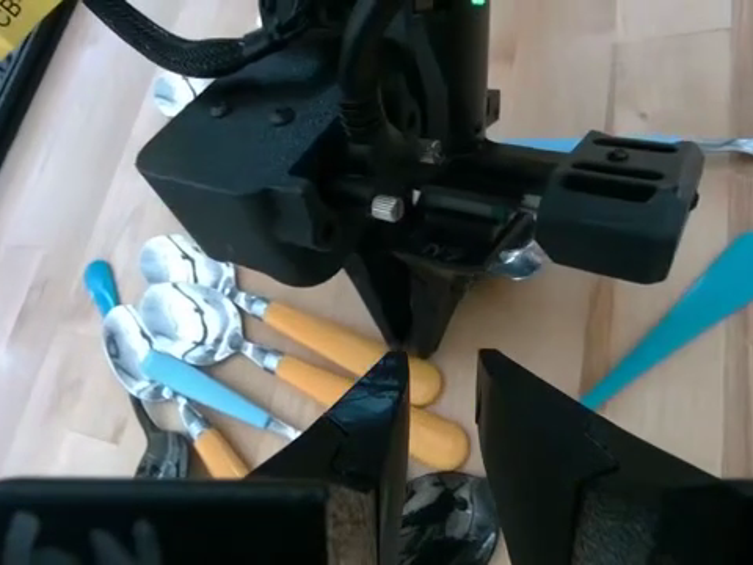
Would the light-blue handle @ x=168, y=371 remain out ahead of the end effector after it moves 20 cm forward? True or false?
False
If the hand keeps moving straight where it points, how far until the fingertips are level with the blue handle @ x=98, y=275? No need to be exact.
22 cm
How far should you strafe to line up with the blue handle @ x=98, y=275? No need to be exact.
Left: 20 cm
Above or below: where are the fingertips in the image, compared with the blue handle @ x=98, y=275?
Below
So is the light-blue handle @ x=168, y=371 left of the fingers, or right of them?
Left
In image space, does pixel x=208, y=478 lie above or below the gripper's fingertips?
Below
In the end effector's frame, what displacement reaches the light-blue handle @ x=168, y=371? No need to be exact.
Left: 13 cm / down: 8 cm / forward: 14 cm
